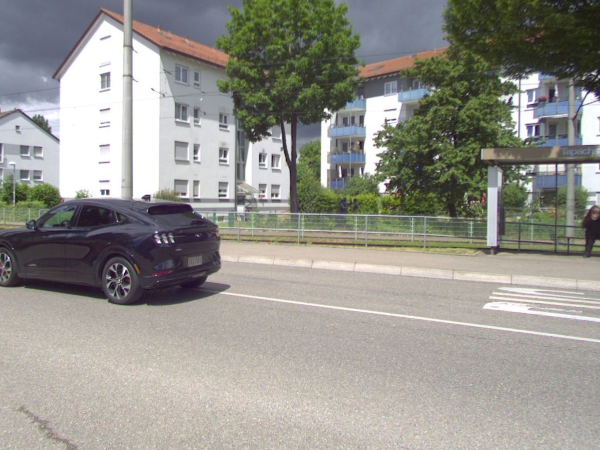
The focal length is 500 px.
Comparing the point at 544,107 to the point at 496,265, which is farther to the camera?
the point at 544,107

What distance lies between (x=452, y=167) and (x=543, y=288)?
16.5m

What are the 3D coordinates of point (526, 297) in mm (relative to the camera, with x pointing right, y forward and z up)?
(3467, 8253, -1073)

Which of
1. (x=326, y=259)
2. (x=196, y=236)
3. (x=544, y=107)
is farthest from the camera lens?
(x=544, y=107)

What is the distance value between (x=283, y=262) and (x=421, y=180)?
52.2 ft

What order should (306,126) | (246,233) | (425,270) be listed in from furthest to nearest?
(306,126), (425,270), (246,233)

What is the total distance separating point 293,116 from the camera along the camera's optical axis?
90.9ft

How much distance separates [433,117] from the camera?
80.9 ft

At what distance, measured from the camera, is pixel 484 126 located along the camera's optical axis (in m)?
23.8

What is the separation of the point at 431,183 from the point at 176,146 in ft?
59.1

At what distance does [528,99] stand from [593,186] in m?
8.35

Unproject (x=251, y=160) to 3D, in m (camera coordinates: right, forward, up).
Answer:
(-4.19, 42.24, 5.34)

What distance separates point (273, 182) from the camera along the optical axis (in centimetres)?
4499

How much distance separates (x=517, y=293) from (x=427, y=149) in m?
17.3

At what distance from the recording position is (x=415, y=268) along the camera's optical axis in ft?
34.9

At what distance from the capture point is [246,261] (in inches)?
292

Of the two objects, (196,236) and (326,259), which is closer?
(196,236)

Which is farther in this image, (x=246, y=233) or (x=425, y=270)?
(x=425, y=270)

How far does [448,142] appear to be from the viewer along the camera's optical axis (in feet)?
81.9

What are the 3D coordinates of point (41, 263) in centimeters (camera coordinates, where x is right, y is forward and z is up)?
(-434, 794, -63)

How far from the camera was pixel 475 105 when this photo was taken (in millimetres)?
24956

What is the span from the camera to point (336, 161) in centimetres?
5247

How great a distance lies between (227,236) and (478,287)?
16.0ft
